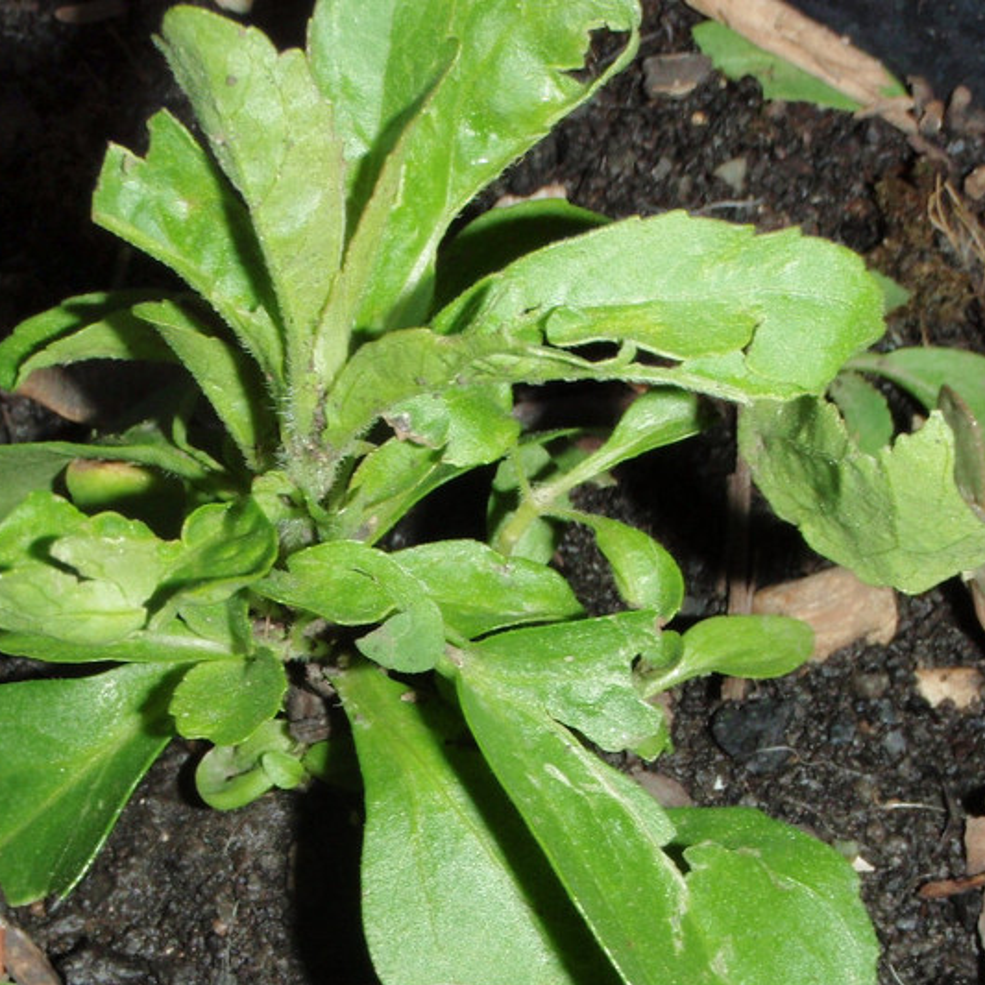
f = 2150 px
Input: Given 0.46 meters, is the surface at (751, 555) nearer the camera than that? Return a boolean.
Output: true
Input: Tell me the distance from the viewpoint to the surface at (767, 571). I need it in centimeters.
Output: about 23.0 centimeters
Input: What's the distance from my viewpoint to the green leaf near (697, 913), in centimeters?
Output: about 18.5 centimeters
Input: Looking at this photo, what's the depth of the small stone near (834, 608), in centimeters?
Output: about 22.6 centimeters
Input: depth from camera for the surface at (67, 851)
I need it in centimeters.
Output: about 19.4 centimeters
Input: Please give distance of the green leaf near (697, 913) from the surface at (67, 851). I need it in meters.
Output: about 0.056 meters
